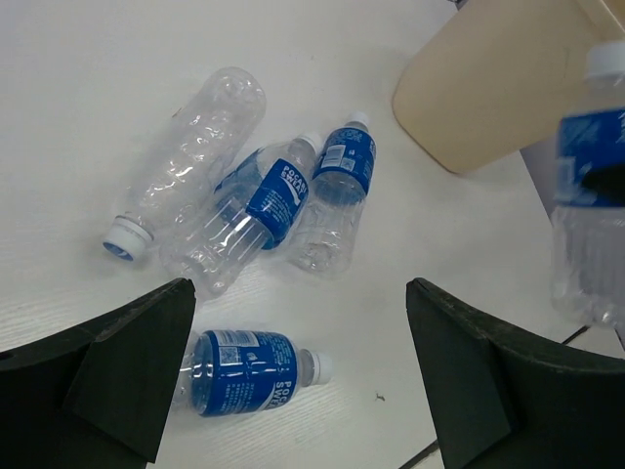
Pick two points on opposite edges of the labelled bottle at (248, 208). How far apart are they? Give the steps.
True size ~ 7.4 cm
Opposite edges: (221, 183), (282, 240)
Size in the image = sqrt((282 - 221)**2 + (240 - 183)**2) = 83 px
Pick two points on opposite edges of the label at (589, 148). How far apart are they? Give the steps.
True size ~ 6.7 cm
Opposite edges: (589, 113), (589, 206)
Size in the image = 206 - 113 = 93 px
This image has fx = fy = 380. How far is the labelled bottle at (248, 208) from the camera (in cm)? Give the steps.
Depth = focal length * true size / size in the image = 380 * 7.4 / 83 = 33.9 cm
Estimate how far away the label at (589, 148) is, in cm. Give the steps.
Depth = focal length * true size / size in the image = 380 * 6.7 / 93 = 27.4 cm
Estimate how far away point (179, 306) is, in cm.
13.2
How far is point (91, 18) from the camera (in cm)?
36.4
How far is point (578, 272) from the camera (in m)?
0.290
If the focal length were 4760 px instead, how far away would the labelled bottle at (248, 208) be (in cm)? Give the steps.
Depth = focal length * true size / size in the image = 4760 * 7.4 / 83 = 424.4 cm
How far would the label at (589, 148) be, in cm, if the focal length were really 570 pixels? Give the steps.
Depth = focal length * true size / size in the image = 570 * 6.7 / 93 = 41.1 cm
